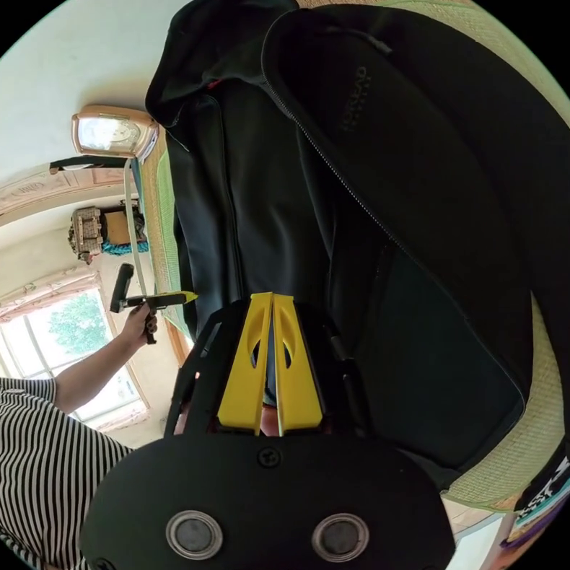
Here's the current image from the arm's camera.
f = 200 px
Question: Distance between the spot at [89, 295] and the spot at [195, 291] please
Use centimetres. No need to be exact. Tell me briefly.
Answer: Close to 298 cm.

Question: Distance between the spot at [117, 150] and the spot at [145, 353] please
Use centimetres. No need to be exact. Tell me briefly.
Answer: Close to 317 cm.

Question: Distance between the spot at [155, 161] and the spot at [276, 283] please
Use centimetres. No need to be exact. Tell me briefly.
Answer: Close to 71 cm.

